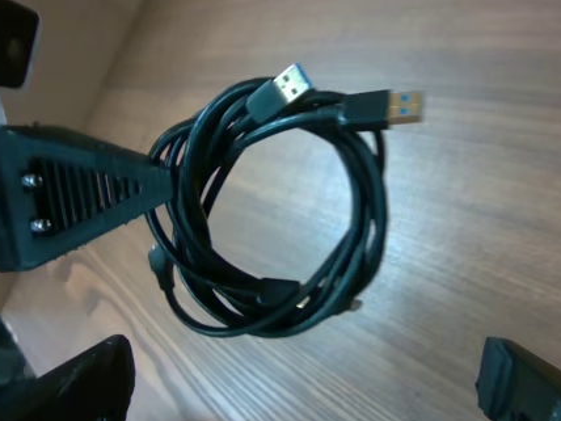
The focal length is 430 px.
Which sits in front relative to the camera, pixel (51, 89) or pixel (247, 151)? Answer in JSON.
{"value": "pixel (247, 151)"}
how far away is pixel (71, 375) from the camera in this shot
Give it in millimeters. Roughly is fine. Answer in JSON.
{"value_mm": 74}
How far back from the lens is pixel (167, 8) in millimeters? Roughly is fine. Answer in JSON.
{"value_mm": 834}
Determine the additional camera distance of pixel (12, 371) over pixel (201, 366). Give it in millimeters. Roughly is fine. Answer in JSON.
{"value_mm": 1860}
